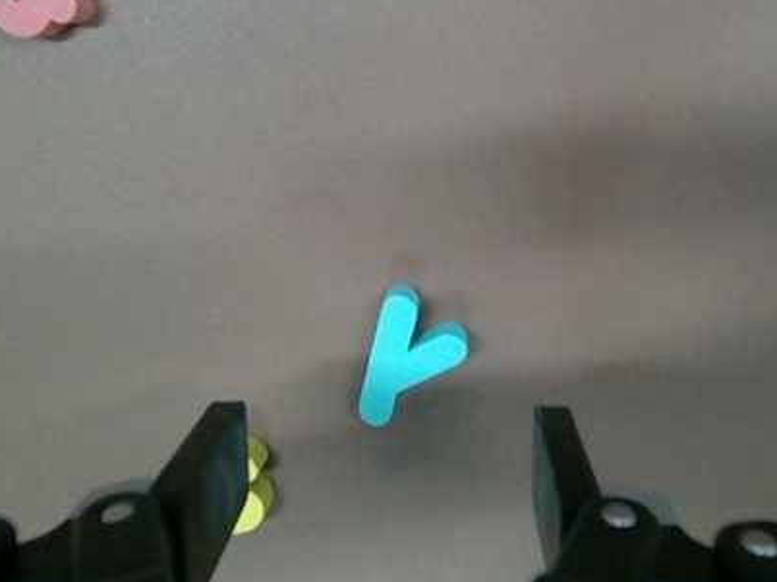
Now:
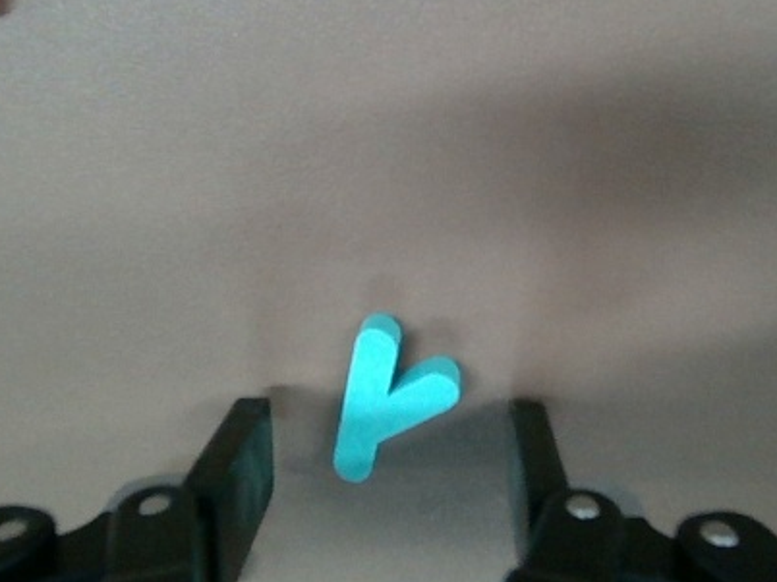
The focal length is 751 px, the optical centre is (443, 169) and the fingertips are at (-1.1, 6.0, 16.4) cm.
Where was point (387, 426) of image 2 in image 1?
[406, 378]
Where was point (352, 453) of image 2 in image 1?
[375, 401]
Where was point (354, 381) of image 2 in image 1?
[379, 340]
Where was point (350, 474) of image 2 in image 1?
[373, 419]
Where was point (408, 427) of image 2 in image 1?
[424, 379]
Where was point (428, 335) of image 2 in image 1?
[442, 303]
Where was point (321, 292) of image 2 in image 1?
[353, 266]
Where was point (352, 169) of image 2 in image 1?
[384, 163]
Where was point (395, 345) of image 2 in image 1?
[415, 310]
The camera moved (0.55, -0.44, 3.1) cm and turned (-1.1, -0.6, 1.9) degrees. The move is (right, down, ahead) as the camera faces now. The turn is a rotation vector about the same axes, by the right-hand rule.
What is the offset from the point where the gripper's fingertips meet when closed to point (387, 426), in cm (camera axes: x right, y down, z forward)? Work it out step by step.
In image 1: (406, 378)
Lens distortion: small
Without the rotation = (406, 378) rotated by (1.1, 0.6, -1.9) degrees = (421, 363)
Disparity in y = 363 - 426 = -63 px
Pixels from centre = 363 - 169 = 194 px
Depth = (focal length × move down - pixels from centre × move ahead) / disparity = (751 × (-0.44) - 194 × 3.1) / (-63) = (-330.44 - 601.4) / (-63) = -931.84 / (-63) = 14.8 cm
Right of the camera = (x - centre x) × depth / focal length = (387 - 443) × 14.8 / 751 = -1.1 cm
Down from the camera = (y - centre y) × depth / focal length = (426 - 169) × 14.8 / 751 = 5.1 cm
From the fingertips = (right, down, depth) - fingertips = (-1.1, 5.1, 14.8) - (-1.1, 6.0, 16.4) = (0.0, -0.9, -1.6) cm
Between the fingers? maybe
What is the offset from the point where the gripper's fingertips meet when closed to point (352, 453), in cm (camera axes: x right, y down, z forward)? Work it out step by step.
In image 1: (375, 401)
Lens distortion: small
Without the rotation = (375, 401) rotated by (1.1, 0.6, -1.9) degrees = (391, 387)
Disparity in y = 387 - 453 = -66 px
Pixels from centre = 387 - 169 = 218 px
Depth = (focal length × move down - pixels from centre × move ahead) / disparity = (751 × (-0.44) - 218 × 3.1) / (-66) = (-330.44 - 675.8) / (-66) = -1006.24 / (-66) = 15.2 cm
Right of the camera = (x - centre x) × depth / focal length = (352 - 443) × 15.2 / 751 = -1.8 cm
Down from the camera = (y - centre y) × depth / focal length = (453 - 169) × 15.2 / 751 = 5.7 cm
From the fingertips = (right, down, depth) - fingertips = (-1.8, 5.7, 15.2) - (-1.1, 6.0, 16.4) = (-0.7, -0.3, -1.2) cm
Between the fingers? yes
